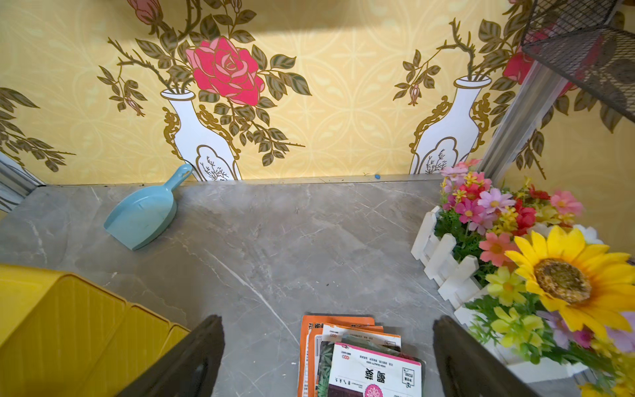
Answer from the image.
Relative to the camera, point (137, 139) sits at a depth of 49.8 centimetres.
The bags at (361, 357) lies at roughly 29.8 centimetres from the camera.
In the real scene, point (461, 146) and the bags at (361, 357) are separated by 41.8 centimetres, point to point.
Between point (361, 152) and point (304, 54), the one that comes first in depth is point (304, 54).
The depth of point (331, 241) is 43.8 centimetres.
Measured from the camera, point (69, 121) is 47.6 centimetres away.
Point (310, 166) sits 52.3 centimetres from the camera.
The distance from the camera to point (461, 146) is 46.6 centimetres.
